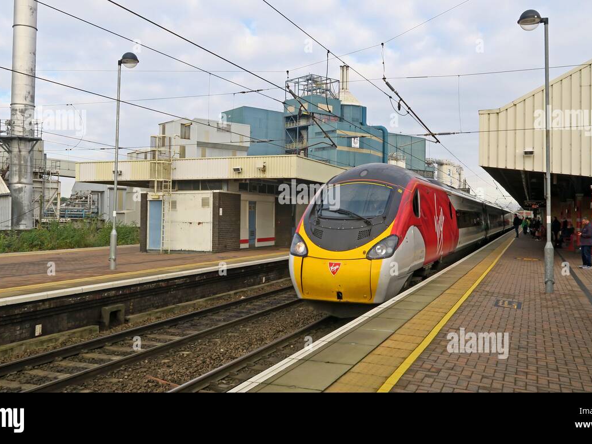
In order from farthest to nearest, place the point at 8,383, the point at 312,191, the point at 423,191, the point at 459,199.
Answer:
1. the point at 312,191
2. the point at 459,199
3. the point at 423,191
4. the point at 8,383

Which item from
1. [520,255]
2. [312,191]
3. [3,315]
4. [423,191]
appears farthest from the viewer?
[312,191]

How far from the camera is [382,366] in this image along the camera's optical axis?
535 cm

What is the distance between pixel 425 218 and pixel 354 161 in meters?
58.3

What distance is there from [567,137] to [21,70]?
33.0 m

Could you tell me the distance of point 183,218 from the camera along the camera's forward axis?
22632 mm

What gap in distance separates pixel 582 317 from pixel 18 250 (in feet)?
80.3

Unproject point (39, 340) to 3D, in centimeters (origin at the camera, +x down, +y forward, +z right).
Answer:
(240, 961, -519)

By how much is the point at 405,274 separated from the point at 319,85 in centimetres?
6093

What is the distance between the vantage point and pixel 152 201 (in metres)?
23.4

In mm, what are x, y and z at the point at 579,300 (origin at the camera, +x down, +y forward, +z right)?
(1756, 10315, 6359)

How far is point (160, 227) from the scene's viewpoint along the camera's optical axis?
23.1 metres

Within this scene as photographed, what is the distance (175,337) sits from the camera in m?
10.1

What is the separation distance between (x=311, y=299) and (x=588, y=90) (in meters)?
15.4

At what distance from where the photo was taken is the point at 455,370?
528 cm

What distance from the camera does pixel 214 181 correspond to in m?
23.0

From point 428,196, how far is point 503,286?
3.02 metres

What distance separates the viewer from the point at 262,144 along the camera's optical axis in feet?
224

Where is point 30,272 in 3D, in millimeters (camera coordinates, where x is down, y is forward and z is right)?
(1573, 14884, -8325)

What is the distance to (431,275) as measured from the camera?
13952mm
